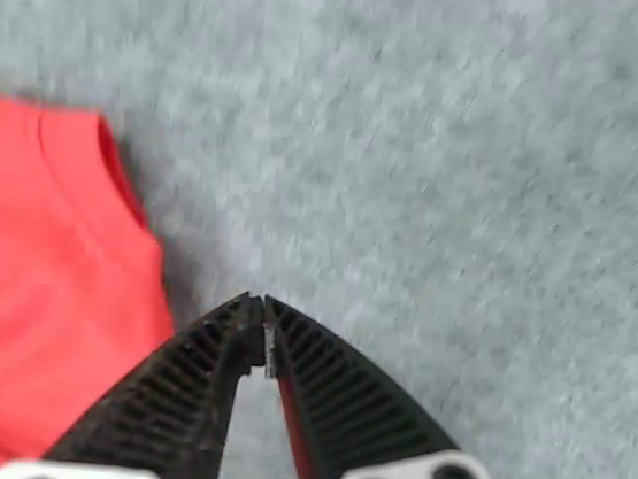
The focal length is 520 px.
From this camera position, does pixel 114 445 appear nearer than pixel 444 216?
Yes

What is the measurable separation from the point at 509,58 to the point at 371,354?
0.127m

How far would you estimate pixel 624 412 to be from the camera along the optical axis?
247 mm

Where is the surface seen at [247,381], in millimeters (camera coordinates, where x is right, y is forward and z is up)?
(-29, 208, -57)

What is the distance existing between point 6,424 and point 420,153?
0.612 feet

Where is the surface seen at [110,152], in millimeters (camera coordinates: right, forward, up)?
(-72, 179, 30)

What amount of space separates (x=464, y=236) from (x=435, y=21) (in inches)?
3.25

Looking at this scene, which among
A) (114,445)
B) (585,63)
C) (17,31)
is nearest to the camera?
(114,445)

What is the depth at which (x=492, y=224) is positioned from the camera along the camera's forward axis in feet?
0.706

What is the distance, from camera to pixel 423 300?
21.7cm

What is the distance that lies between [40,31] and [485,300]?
7.59 inches

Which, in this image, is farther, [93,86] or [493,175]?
[493,175]

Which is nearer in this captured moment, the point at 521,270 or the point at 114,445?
the point at 114,445

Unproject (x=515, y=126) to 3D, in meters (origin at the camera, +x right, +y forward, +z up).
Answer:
(0.076, 0.207, 0.044)

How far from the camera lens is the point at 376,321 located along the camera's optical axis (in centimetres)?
21.4

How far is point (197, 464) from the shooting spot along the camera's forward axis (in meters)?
0.087

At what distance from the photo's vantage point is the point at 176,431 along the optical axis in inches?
3.43

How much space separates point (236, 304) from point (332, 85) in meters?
0.095

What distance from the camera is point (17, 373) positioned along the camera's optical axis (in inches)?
7.45

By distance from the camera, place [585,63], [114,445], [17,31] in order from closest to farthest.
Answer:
1. [114,445]
2. [17,31]
3. [585,63]

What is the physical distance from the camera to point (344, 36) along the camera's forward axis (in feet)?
0.603

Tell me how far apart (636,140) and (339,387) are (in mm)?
185

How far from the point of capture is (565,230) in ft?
0.728
